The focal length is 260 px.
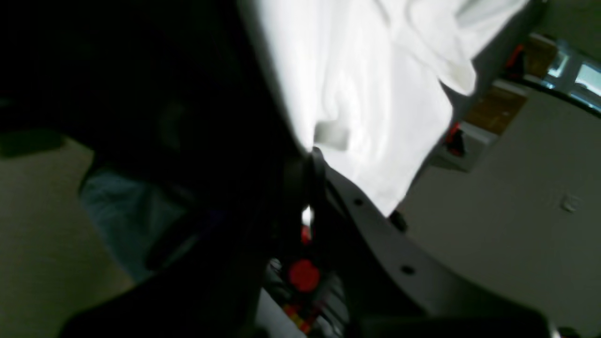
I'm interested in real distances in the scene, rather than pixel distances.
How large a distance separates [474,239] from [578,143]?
0.881 meters

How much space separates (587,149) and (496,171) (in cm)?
50.0

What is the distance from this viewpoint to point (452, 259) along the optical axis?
64.09 inches

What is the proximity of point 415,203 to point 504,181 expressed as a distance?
568 mm

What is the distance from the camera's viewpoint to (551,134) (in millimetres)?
1673

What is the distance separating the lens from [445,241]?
1686mm

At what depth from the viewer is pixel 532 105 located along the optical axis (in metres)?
1.783

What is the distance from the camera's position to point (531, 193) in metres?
1.596

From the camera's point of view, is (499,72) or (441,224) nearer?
(499,72)

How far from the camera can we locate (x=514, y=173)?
167.8cm

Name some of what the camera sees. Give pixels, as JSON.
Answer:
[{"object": "t-shirt", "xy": [375, 108]}]

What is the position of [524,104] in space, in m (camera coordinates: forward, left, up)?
(1.800, -1.579, 0.460)

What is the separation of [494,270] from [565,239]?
16.56 inches

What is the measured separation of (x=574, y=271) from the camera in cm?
138.4

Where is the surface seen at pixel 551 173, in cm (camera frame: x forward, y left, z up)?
(159.2, -157.1, -2.8)

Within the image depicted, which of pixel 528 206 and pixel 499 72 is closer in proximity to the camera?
pixel 499 72

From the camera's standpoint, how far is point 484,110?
67.76 inches
